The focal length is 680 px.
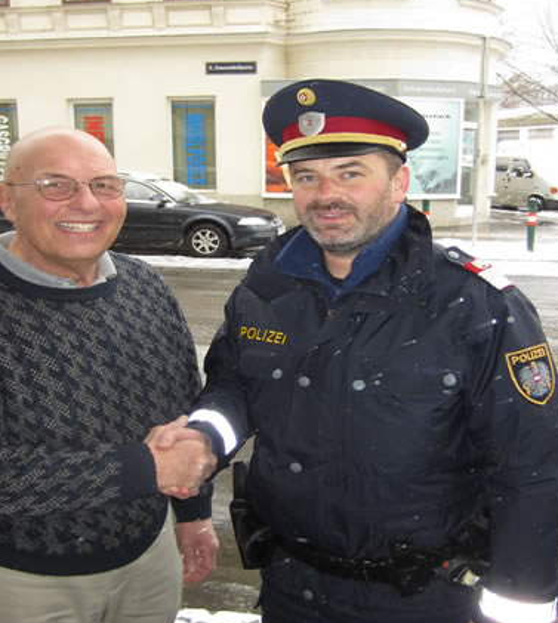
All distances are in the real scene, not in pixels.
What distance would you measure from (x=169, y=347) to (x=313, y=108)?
31.2 inches

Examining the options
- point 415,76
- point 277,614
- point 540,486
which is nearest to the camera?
point 540,486

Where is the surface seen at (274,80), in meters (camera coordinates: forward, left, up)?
(15.89, 0.10, 5.45)

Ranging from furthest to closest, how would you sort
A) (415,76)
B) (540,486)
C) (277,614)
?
(415,76) → (277,614) → (540,486)

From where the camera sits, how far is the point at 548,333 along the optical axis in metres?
7.20

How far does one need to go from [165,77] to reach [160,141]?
1.53 metres

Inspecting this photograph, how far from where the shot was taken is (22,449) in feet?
5.25

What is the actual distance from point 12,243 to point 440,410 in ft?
3.90

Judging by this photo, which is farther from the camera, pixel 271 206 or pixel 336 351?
pixel 271 206

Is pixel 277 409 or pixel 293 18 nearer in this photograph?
pixel 277 409

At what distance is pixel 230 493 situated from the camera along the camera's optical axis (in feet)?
13.4

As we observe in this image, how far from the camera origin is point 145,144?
16929mm

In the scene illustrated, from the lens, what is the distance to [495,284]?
168cm

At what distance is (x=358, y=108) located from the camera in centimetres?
185

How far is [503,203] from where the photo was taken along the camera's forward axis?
72.4 feet

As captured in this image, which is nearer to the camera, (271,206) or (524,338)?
(524,338)

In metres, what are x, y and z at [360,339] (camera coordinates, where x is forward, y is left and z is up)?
(1.70, -0.20, -0.07)

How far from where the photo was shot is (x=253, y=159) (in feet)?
54.0

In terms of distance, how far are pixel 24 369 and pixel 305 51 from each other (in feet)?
51.3

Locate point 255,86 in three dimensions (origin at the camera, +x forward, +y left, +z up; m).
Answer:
(16.02, 0.56, 5.35)

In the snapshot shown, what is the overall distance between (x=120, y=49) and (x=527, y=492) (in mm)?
17022

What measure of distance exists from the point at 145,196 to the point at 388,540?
37.8 ft

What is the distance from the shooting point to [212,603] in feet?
9.93
